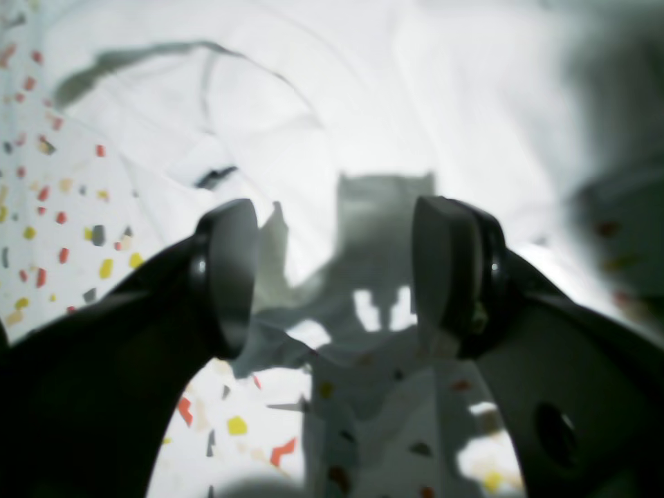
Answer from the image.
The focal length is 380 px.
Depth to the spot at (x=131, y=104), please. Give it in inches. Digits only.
9
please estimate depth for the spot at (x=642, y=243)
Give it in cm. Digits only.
14
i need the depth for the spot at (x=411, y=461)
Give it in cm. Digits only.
17
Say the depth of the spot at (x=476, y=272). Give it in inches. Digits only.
3
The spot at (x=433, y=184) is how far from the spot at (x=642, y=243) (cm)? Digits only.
8
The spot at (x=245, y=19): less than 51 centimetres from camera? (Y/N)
Y
